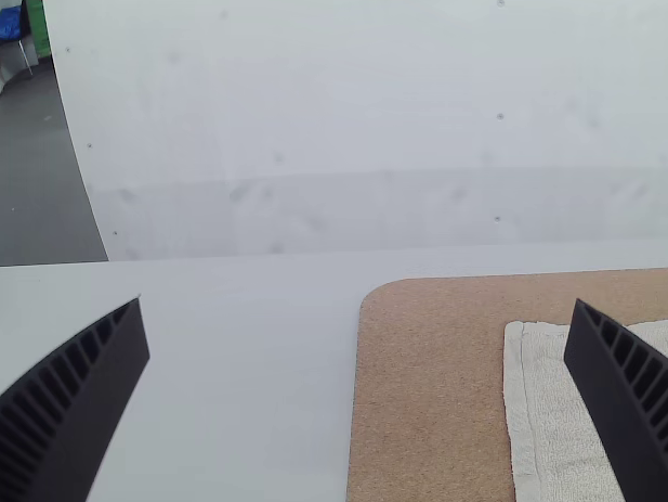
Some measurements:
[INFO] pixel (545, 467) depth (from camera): 30.1 cm
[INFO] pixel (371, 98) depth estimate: 71.3 cm
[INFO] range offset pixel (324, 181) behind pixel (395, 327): 36.9 cm
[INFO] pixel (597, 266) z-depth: 45.1 cm
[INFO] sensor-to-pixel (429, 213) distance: 80.2 cm
